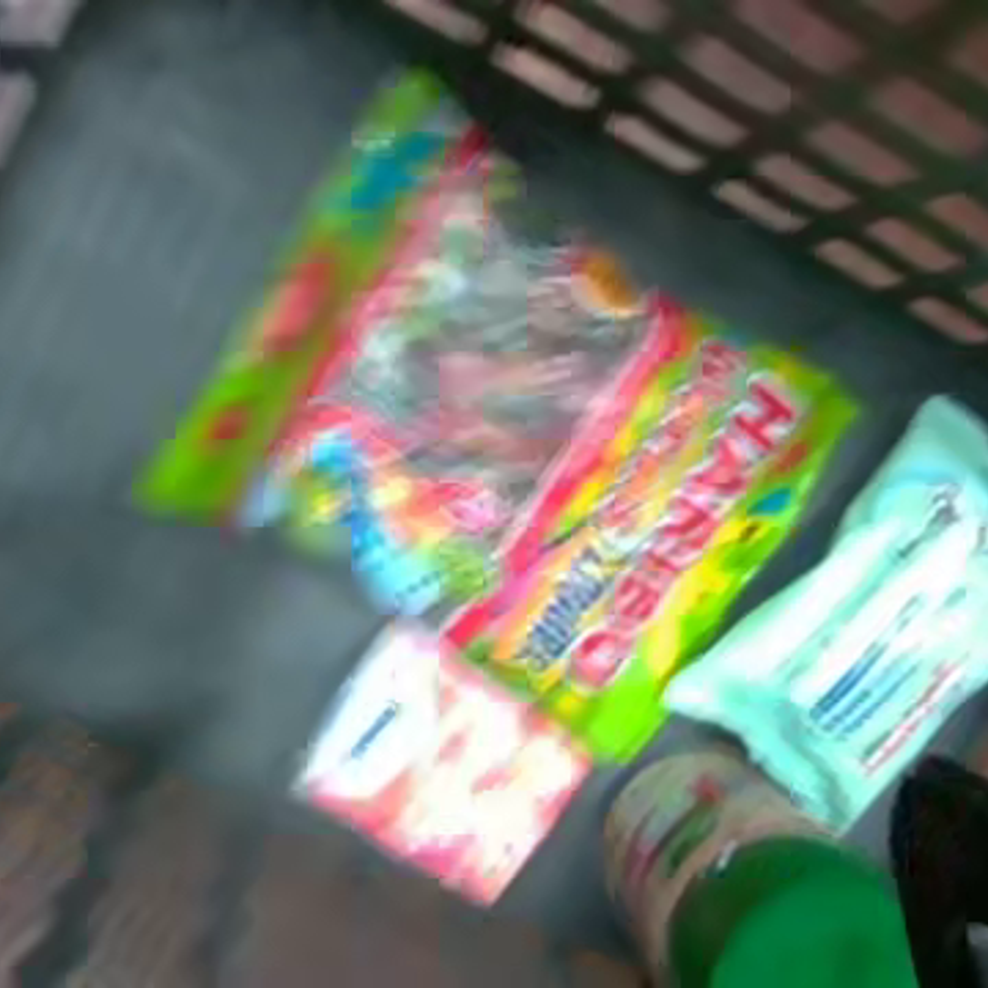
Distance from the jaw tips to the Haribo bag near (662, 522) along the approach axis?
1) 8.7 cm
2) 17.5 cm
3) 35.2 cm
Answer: 2
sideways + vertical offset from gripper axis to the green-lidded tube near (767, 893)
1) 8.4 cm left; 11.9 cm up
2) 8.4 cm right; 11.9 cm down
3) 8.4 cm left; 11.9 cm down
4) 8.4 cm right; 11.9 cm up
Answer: 2
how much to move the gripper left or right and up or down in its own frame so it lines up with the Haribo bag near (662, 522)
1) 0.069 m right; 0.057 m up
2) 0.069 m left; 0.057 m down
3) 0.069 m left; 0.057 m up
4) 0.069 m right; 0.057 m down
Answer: 4
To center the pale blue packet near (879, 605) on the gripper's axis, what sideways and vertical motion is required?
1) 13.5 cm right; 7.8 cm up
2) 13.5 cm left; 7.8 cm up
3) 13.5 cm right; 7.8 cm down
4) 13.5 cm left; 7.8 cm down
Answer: 3
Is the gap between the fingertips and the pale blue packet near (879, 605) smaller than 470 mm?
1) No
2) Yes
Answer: 2
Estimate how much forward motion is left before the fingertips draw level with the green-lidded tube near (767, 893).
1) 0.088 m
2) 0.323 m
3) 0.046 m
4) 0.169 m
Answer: 1
